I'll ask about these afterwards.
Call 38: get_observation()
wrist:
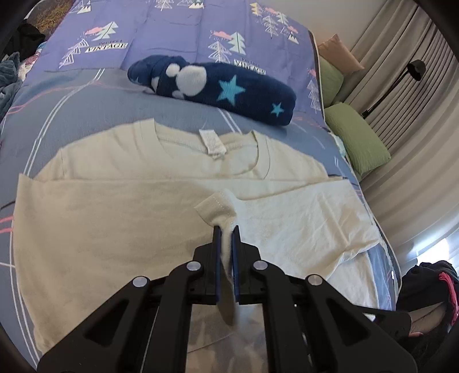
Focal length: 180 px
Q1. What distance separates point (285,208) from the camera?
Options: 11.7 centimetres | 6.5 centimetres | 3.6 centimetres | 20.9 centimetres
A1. 20.9 centimetres

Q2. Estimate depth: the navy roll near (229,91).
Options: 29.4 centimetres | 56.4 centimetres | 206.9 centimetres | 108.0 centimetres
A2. 29.4 centimetres

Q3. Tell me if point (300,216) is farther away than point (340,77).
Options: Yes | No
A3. No

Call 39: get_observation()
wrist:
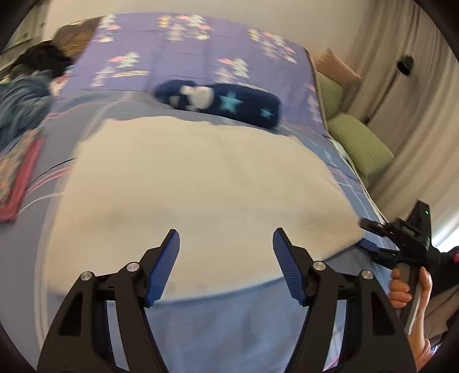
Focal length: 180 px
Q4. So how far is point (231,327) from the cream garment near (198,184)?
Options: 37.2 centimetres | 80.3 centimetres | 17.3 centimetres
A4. 17.3 centimetres

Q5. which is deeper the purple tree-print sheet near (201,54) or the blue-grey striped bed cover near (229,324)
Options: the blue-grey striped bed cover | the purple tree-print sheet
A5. the purple tree-print sheet

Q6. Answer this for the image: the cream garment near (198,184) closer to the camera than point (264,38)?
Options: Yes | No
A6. Yes

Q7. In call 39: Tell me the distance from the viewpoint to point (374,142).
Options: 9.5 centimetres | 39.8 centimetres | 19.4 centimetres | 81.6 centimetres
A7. 81.6 centimetres

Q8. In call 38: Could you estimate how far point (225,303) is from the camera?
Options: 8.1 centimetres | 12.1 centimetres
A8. 12.1 centimetres

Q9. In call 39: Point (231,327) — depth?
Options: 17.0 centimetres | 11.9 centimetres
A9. 11.9 centimetres

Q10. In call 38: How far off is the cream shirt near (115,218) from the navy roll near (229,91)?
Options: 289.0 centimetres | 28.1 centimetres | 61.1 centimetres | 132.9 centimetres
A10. 28.1 centimetres

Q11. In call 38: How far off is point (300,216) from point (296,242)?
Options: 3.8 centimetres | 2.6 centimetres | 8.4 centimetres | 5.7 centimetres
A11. 3.8 centimetres

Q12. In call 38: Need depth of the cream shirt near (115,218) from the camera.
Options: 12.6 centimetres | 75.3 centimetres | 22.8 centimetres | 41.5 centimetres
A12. 12.6 centimetres

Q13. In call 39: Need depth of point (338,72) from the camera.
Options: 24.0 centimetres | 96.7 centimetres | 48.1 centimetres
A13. 96.7 centimetres

